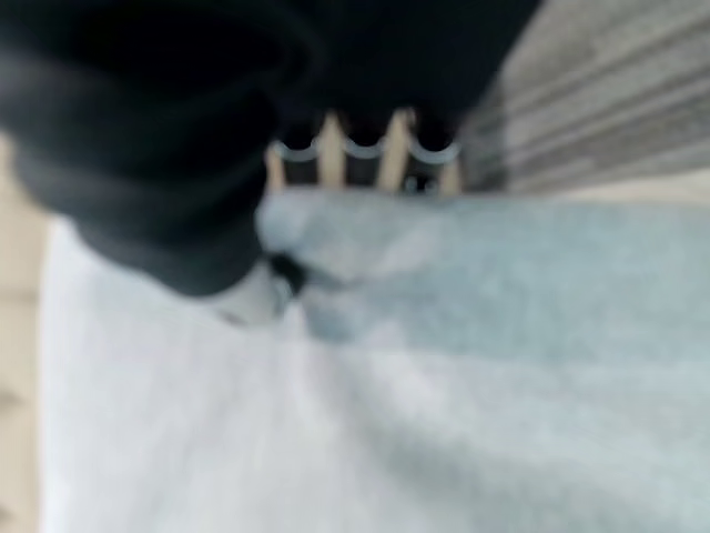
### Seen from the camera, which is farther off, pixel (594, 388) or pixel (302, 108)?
Pixel (594, 388) sits farther back.

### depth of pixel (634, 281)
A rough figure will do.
15cm or so.

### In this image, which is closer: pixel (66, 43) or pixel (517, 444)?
pixel (66, 43)

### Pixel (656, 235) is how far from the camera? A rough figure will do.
The camera is 14cm from pixel (656, 235).

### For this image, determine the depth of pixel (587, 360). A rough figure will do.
Maybe 15cm.

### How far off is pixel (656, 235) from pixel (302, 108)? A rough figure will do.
Straight line: 16cm.

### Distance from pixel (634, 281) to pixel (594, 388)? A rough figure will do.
About 5cm apart.

